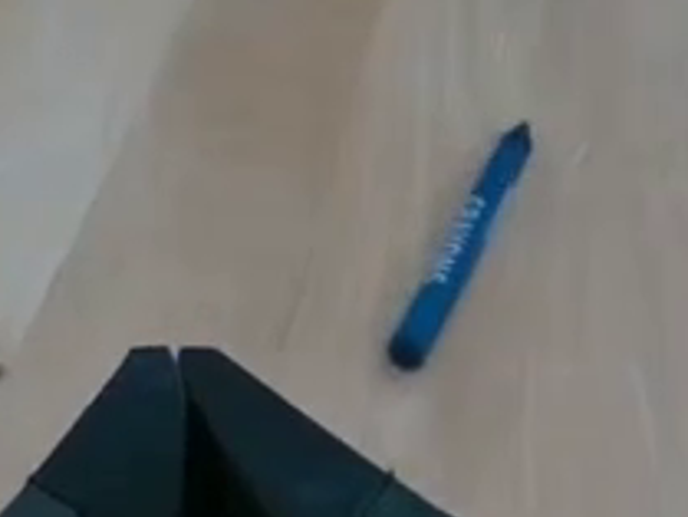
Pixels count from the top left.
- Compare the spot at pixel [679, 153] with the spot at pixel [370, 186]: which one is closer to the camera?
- I'd say the spot at pixel [370, 186].
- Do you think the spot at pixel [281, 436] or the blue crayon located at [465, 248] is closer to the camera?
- The spot at pixel [281, 436] is nearer the lens.
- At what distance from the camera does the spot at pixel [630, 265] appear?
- It's about 25.7 centimeters away.
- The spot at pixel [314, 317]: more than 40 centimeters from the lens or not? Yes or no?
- No.
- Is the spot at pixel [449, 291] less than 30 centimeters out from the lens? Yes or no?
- Yes.
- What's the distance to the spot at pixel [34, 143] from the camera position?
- Close to 22.2 centimeters.
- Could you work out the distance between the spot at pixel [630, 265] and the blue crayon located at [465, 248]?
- Best guess: 4.1 centimeters.
